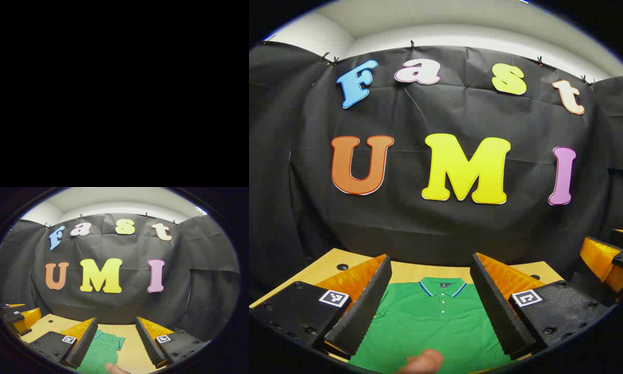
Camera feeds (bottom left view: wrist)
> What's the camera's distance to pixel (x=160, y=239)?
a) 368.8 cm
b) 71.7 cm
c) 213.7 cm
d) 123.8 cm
b
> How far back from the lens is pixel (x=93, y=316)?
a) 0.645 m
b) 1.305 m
a
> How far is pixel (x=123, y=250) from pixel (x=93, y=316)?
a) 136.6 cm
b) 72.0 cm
b
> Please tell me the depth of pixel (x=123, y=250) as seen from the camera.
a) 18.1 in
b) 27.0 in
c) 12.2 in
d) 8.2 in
b
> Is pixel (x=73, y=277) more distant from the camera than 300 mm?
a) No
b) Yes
b
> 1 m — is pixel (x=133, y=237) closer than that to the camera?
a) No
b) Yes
b
